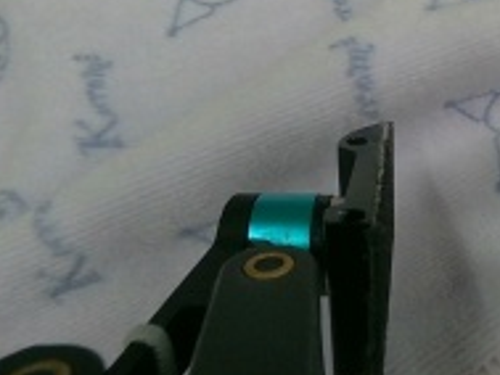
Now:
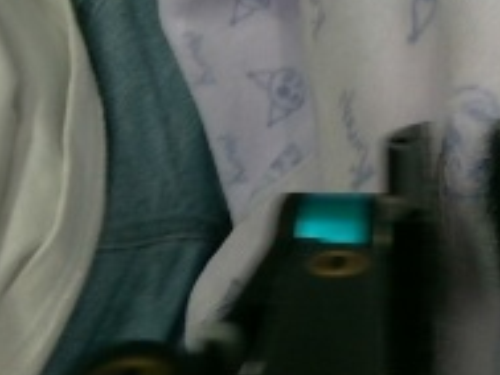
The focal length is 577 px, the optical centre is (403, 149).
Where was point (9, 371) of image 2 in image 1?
out of view
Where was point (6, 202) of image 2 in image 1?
out of view
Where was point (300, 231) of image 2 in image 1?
on the gripper
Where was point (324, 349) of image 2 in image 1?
on the gripper
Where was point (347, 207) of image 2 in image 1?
on the gripper
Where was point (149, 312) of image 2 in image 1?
out of view
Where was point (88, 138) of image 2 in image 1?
out of view
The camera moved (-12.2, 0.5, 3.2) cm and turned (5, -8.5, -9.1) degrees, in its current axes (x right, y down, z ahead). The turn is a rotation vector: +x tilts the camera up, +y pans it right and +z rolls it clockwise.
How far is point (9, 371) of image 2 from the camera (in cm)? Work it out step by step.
Match in image 1: out of view, so can't triangulate
Estimated depth ≈ 17.9 cm
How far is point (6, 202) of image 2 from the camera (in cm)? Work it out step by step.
Match in image 1: out of view, so can't triangulate
Estimated depth ≈ 19.6 cm
